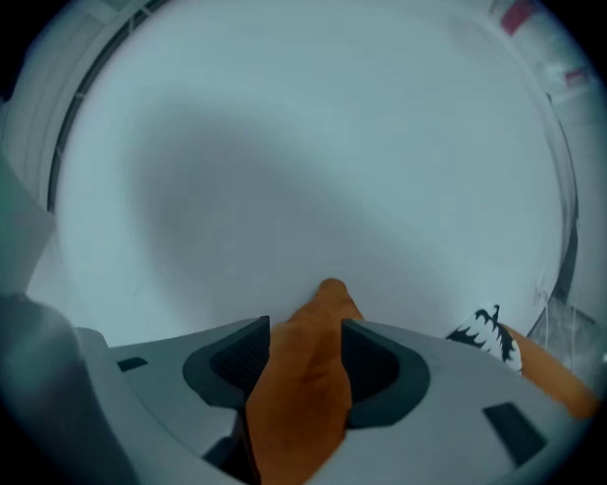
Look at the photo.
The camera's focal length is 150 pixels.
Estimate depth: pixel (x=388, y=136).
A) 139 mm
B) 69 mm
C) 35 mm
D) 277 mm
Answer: A
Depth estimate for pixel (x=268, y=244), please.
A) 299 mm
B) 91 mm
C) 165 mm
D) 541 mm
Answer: C
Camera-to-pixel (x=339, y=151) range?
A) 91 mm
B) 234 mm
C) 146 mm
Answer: C
